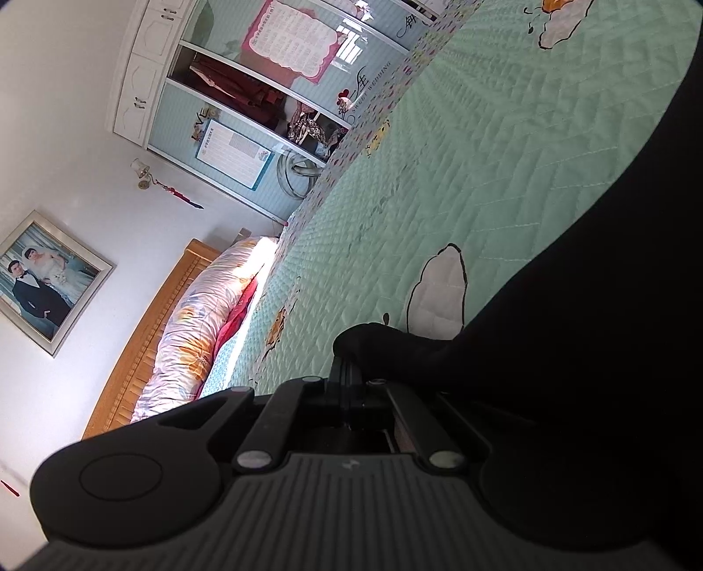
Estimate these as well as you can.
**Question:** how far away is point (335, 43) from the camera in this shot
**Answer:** around 5.6 ft

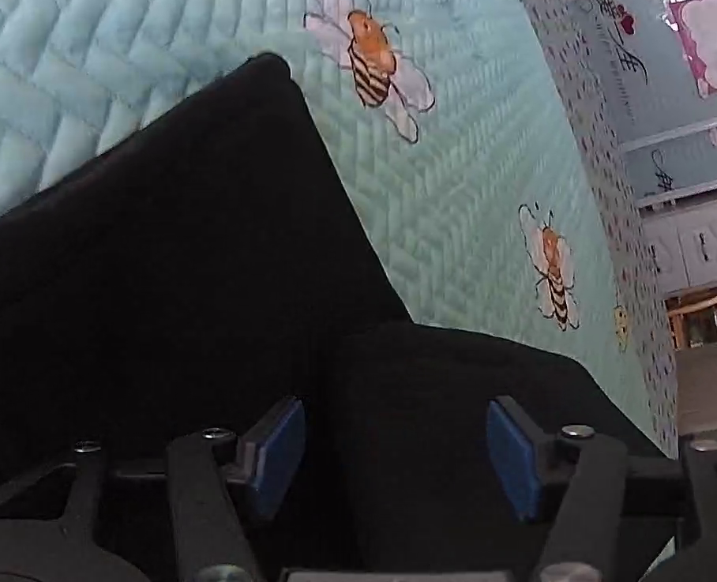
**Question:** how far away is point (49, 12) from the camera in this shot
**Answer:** around 0.5 ft

